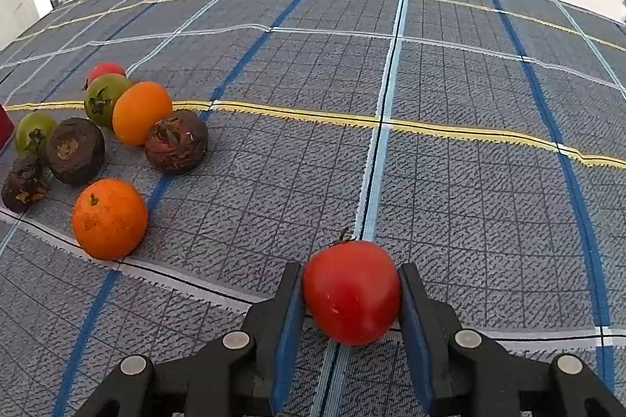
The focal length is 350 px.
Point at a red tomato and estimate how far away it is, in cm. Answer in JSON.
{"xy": [351, 292], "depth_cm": 9.9}
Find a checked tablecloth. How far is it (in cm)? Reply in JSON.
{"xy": [465, 141], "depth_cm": 17.5}
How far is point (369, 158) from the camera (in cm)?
16.8
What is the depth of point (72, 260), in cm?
12.8
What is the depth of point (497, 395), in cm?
5.5
